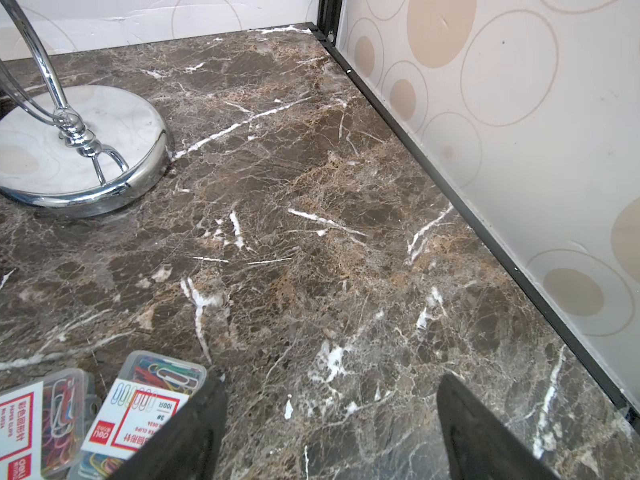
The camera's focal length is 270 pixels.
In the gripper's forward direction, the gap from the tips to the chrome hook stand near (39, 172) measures 0.164 m.
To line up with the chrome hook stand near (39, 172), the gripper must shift left.
